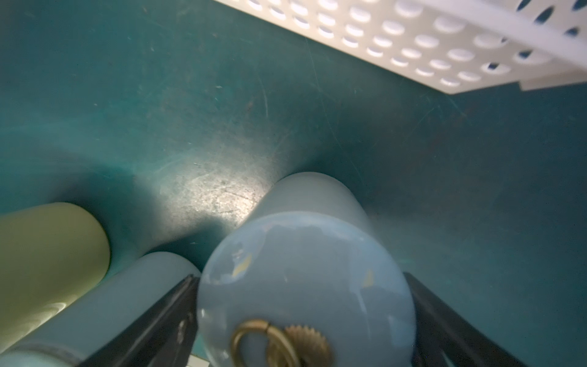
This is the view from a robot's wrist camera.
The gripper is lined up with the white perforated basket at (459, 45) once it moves 7.2 centimetres to the right and 9.5 centimetres up.
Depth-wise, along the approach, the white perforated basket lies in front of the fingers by 4.3 centimetres.
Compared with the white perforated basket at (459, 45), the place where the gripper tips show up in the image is lower.
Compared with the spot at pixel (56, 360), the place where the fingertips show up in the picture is higher.
